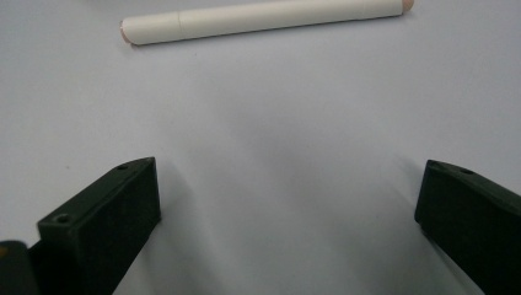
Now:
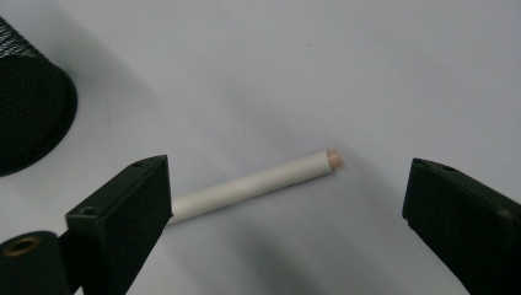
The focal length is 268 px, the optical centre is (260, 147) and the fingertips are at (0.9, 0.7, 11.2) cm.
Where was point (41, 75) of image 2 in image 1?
out of view
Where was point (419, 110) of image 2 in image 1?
out of view
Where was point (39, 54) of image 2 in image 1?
out of view
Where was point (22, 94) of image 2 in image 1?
out of view
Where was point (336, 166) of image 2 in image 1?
[406, 9]
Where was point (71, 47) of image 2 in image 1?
out of view
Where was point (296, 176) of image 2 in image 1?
[364, 10]
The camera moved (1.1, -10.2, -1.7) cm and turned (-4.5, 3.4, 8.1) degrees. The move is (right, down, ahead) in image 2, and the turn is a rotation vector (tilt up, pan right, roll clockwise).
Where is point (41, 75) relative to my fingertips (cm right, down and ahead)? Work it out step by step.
Match in image 1: out of view, so can't triangulate
Depth ≈ 15.3 cm
Right of the camera = (x − centre x) × depth ÷ focal length = (41 − 260) × 15.3 ÷ 268 = -12.5 cm
Down from the camera = (y − centre y) × depth ÷ focal length = (75 − 147) × 15.3 ÷ 268 = -4.1 cm
From the fingertips = (right, down, depth) − fingertips = (-12.5, -4.1, 15.3) − (0.9, 0.7, 11.2) = (-13.4, -4.8, 4.1) cm
Would the fingertips close on that exact spot? no
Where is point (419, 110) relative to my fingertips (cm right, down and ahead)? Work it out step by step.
Match in image 1: out of view, so can't triangulate
Depth ≈ 17.1 cm
Right of the camera ≈ 10.3 cm
Down from the camera ≈ -2.4 cm
From the fingertips = (right, down, depth) − fingertips = (10.3, -2.4, 17.1) − (0.9, 0.7, 11.2) = (9.4, -3.1, 5.9) cm
Would the fingertips close on that exact spot? no
